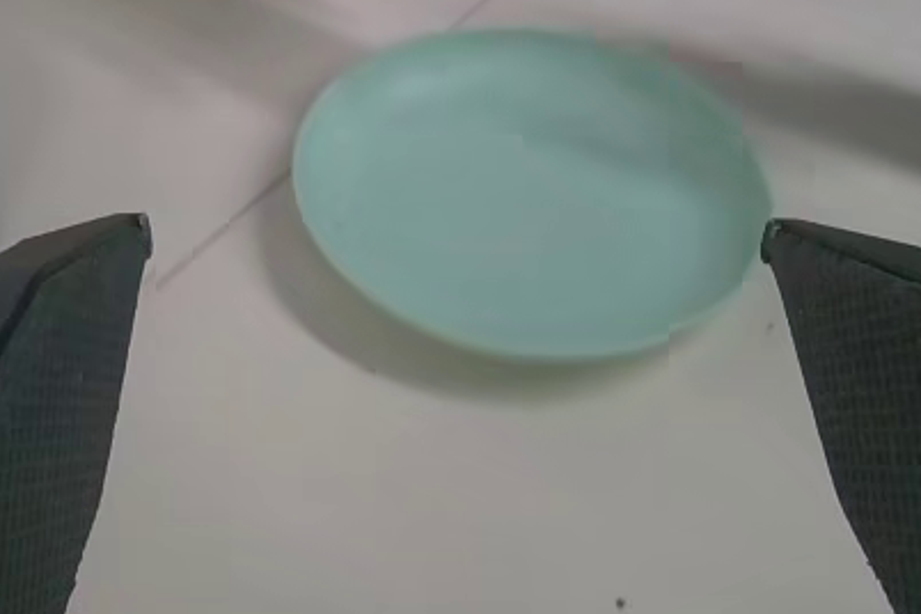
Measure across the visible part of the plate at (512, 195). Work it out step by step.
Actual span ≈ 18.2 cm
Endpoints: (296, 195), (768, 195)
Span in pixels = 768 - 296 = 472 px
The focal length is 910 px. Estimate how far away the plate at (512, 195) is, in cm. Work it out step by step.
Distance = focal length × actual span / span in pixels = 910 × 18.2 / 472 = 35.1 cm
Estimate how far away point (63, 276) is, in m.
0.079
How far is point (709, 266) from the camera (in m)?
0.333
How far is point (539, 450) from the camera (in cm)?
28.9
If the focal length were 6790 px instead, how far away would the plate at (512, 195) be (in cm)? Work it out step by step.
Distance = focal length × actual span / span in pixels = 6790 × 18.2 / 472 = 261.8 cm
